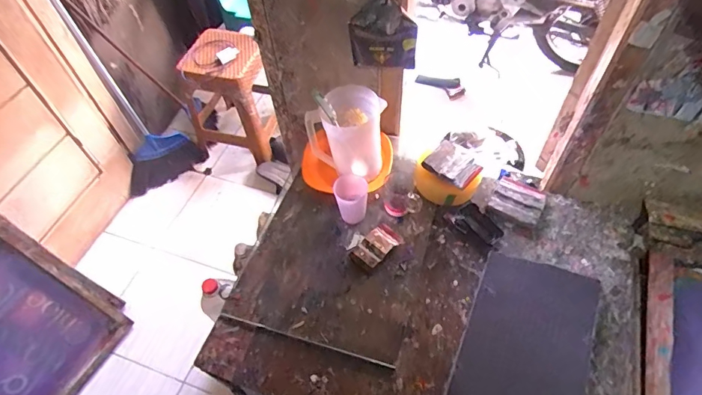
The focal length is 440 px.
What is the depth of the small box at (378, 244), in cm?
97.3
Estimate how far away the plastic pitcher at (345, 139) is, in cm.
102.9
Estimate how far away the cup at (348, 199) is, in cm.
101.4
